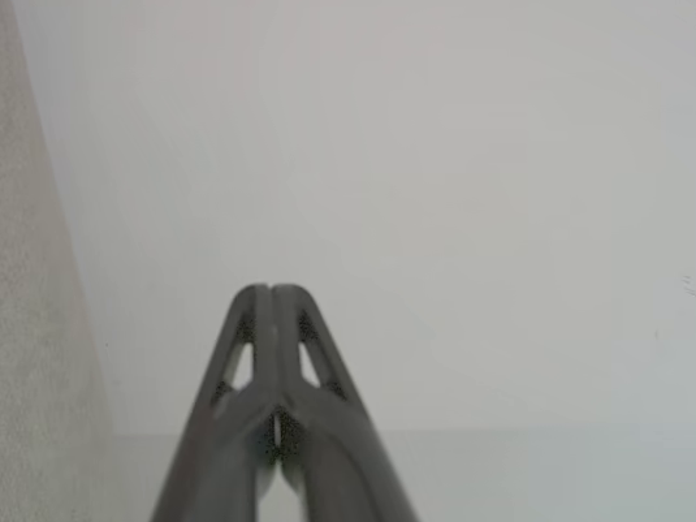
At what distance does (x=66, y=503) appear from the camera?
1.340 ft

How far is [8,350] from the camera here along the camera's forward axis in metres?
0.315

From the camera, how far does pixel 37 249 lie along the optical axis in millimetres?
358

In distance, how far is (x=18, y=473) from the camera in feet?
1.068

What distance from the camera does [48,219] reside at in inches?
14.91
